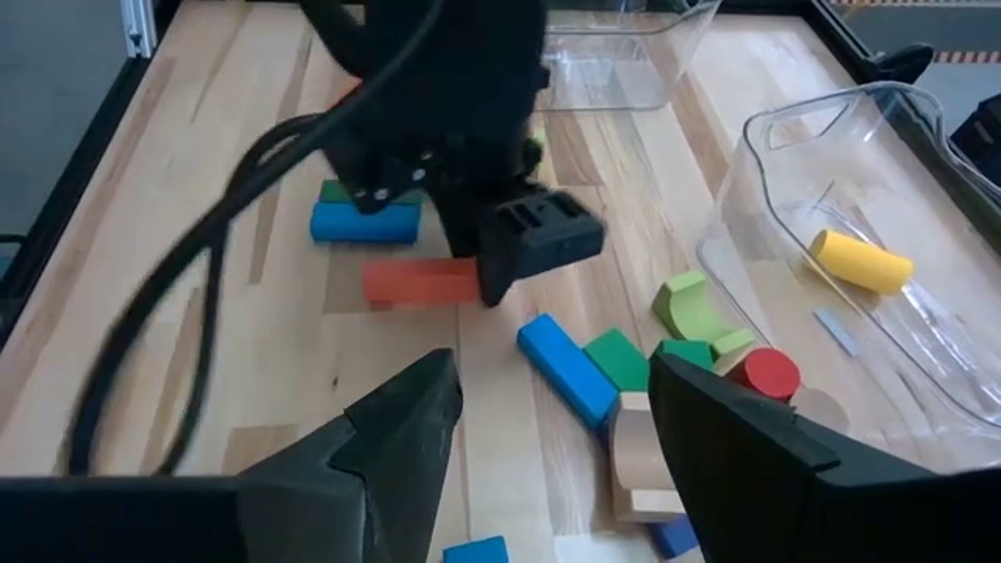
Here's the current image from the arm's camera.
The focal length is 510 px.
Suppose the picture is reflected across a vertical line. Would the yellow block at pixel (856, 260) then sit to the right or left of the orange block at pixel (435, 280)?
Left.

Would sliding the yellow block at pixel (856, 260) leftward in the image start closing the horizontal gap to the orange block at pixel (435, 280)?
Yes.

